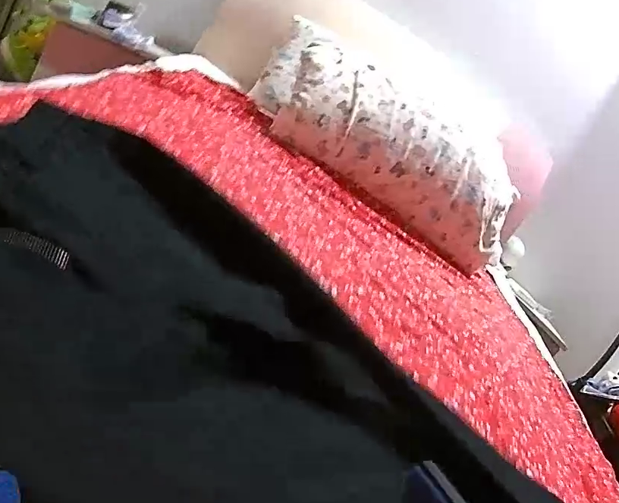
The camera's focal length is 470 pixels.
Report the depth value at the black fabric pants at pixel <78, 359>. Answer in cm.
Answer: ~20.8 cm
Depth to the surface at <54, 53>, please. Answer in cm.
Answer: ~140.0 cm
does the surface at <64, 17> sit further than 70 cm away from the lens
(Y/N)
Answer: Y
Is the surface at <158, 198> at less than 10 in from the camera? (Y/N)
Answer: N
